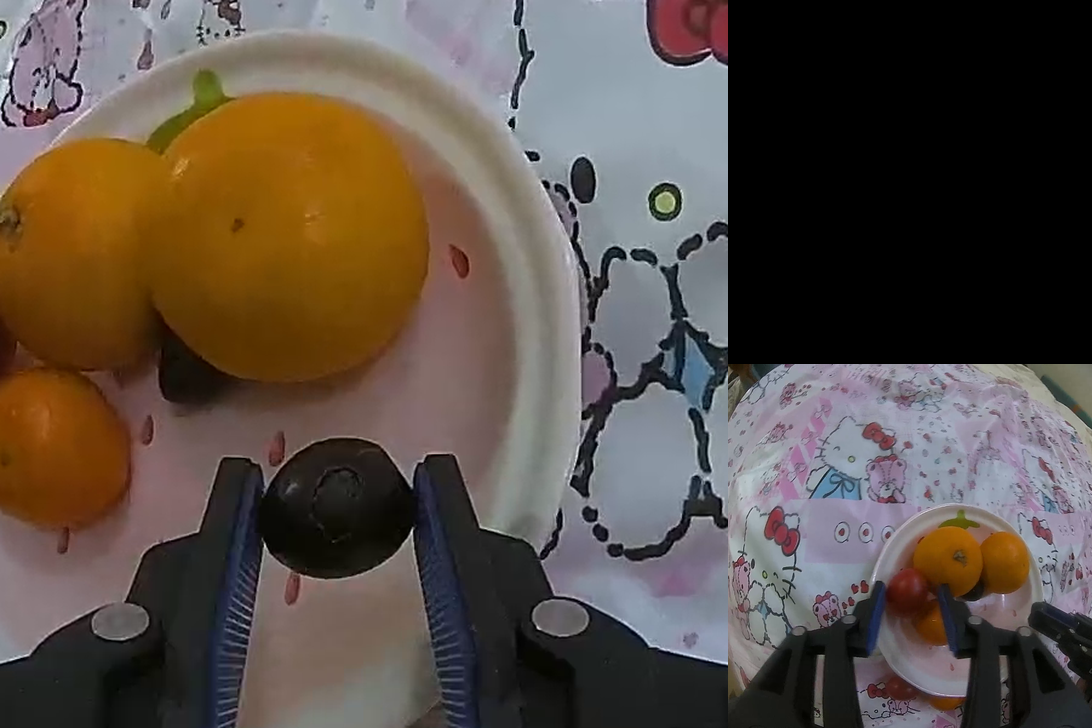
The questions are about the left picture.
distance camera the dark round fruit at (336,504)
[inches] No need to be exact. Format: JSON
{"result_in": 4}
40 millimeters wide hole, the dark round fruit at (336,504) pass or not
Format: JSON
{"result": true}
